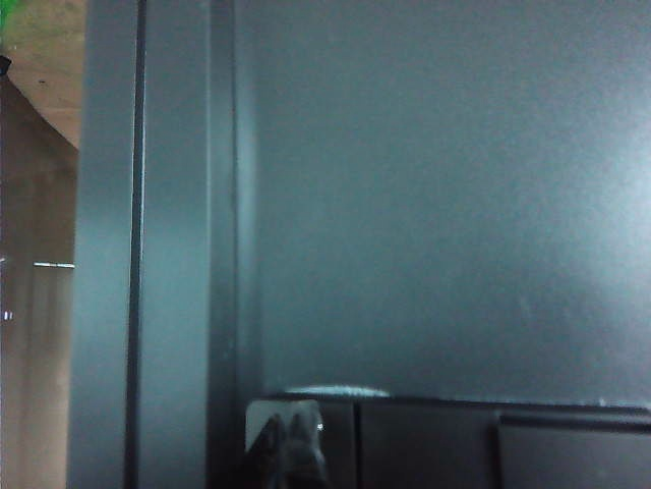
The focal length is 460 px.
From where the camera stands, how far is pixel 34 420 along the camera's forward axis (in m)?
2.441

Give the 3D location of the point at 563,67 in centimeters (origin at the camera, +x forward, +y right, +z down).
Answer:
(11.6, 5.8, -4.4)

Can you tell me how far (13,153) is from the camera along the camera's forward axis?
8.155 feet

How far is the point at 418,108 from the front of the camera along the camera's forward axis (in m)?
0.125

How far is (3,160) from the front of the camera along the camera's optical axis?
8.060ft

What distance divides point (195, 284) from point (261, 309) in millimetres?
19

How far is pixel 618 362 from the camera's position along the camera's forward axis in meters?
0.104

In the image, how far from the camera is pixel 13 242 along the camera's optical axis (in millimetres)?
2572

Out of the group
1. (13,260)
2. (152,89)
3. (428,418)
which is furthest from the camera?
(13,260)

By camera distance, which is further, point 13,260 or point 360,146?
point 13,260

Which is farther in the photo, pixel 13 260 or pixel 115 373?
pixel 13 260

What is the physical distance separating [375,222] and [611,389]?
6.7cm

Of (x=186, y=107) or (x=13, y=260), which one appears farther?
(x=13, y=260)

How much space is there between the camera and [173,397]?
122 millimetres

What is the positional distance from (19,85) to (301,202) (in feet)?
8.039

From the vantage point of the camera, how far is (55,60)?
73.10 inches

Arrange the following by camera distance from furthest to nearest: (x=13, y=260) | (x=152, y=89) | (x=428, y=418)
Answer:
(x=13, y=260), (x=152, y=89), (x=428, y=418)

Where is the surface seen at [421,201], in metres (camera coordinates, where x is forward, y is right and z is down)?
(0.122, 0.024, -0.011)

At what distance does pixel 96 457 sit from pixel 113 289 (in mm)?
45

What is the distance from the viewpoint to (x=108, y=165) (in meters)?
0.133

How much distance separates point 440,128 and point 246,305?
71mm

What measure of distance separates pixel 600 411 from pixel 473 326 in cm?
3.2

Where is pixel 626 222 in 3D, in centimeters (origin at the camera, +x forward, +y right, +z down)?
(10.8, 6.9, -0.5)
